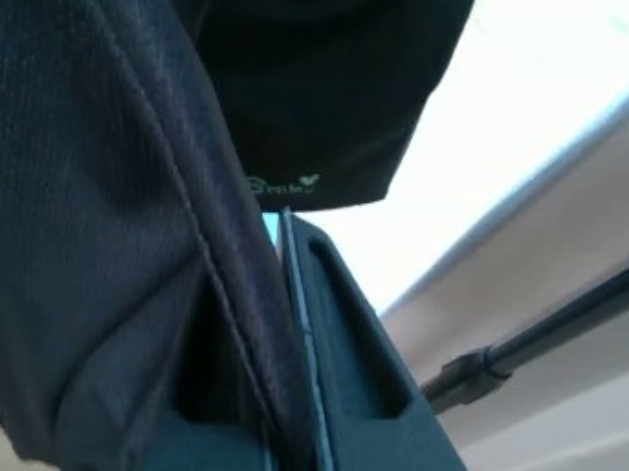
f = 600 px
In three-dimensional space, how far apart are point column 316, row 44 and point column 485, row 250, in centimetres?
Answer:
26.1 centimeters
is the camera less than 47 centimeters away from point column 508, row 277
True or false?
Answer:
False
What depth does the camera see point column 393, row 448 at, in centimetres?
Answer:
8.4 centimeters
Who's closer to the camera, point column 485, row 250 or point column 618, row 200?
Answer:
Point column 618, row 200
